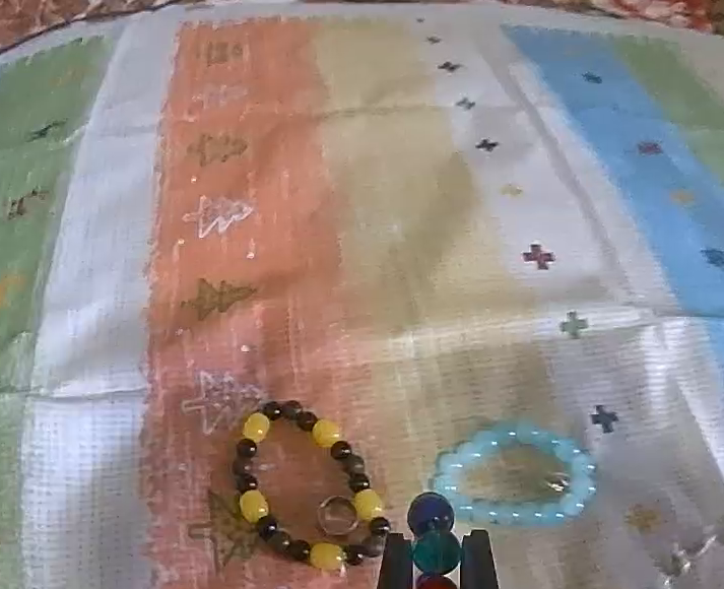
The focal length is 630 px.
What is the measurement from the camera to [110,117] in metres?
0.451

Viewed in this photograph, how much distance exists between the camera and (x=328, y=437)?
0.291m

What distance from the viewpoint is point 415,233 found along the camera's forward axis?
1.254ft

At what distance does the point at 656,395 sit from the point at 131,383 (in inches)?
11.05

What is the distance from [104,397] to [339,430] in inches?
4.85

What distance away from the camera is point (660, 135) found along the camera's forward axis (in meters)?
0.487

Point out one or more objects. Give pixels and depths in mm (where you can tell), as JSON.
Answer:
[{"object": "ring", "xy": [335, 515]}, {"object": "striped cloth", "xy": [424, 190], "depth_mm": 409}, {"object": "light blue bracelet", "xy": [516, 474]}]

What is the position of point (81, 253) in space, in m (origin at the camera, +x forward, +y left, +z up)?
(0.361, 0.174, 0.031)

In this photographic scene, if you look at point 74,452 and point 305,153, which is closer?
point 74,452

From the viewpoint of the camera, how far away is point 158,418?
0.295 meters

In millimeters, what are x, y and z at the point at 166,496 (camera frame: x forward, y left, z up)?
(268, 93, -90)

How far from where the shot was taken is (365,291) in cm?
35.1

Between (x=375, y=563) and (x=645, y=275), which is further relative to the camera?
(x=645, y=275)

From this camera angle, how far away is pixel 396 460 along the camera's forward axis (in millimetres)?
288

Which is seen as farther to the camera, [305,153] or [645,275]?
[305,153]

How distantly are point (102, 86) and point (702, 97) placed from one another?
56.4 cm

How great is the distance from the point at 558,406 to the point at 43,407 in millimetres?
268

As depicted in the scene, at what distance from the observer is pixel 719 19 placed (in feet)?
2.252
